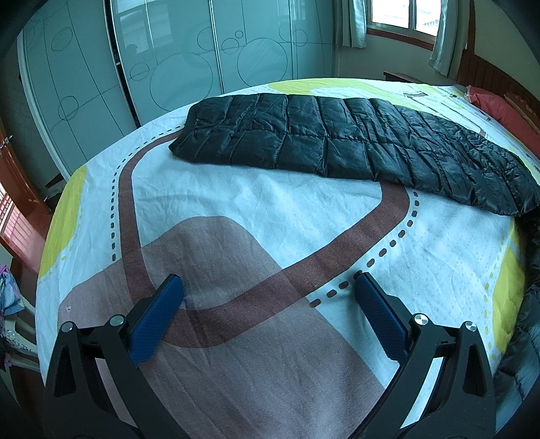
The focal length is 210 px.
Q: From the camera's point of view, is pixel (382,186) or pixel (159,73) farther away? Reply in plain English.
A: It would be pixel (159,73).
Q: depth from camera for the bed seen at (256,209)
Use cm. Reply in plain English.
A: Maybe 13.7 cm.
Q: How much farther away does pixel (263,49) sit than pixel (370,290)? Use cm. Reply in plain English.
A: My estimate is 127.9 cm.
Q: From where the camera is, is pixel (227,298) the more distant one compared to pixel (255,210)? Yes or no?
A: No.
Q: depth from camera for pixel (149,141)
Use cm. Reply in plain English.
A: Its depth is about 22.2 cm.
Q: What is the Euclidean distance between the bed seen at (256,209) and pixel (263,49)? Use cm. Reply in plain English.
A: I'd say 190.2 cm.
